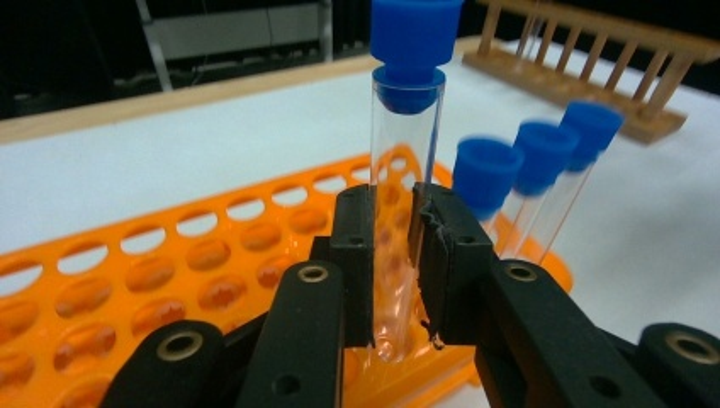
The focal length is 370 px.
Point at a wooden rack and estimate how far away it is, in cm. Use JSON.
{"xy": [681, 50], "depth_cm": 30.5}
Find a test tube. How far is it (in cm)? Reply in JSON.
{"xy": [591, 118], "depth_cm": 11.1}
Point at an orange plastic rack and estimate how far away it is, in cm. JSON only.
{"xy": [189, 262], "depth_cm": 15.1}
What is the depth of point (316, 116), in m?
0.356
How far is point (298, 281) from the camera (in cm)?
6.8
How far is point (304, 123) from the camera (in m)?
0.346
